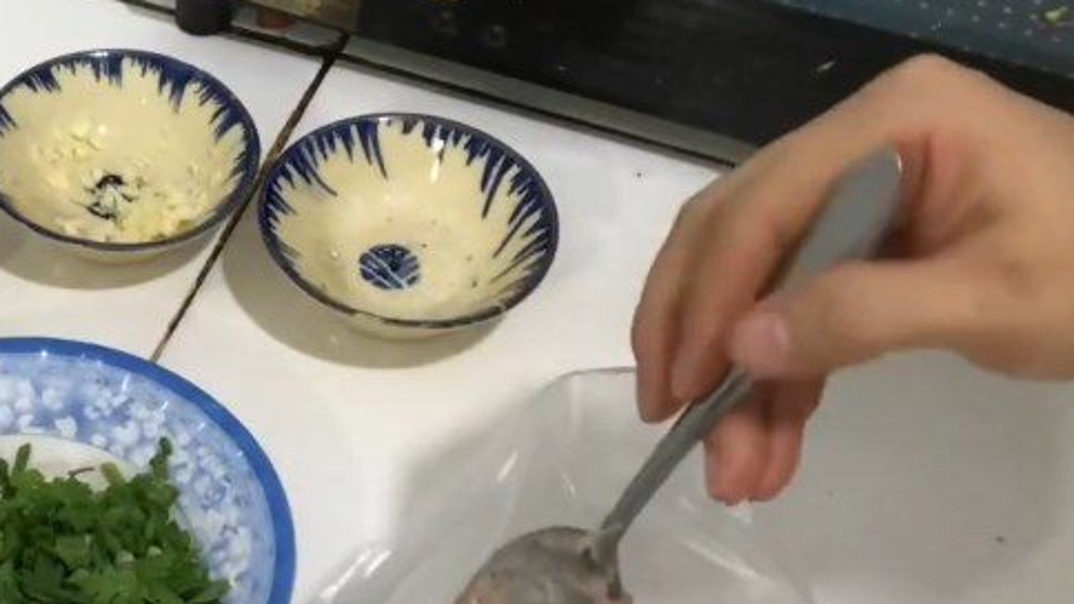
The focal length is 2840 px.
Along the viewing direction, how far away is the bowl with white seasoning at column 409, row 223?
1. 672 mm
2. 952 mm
2. 952 mm
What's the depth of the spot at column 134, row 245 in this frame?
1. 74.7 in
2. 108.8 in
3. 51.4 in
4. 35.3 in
4. 35.3 in
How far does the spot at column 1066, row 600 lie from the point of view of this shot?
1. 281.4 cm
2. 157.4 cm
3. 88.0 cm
3. 88.0 cm
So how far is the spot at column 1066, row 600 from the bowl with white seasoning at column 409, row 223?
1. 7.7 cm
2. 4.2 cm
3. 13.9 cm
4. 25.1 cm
4. 25.1 cm
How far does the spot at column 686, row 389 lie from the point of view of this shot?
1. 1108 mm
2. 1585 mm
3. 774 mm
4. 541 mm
3. 774 mm
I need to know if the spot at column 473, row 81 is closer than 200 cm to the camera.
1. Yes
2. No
1. Yes
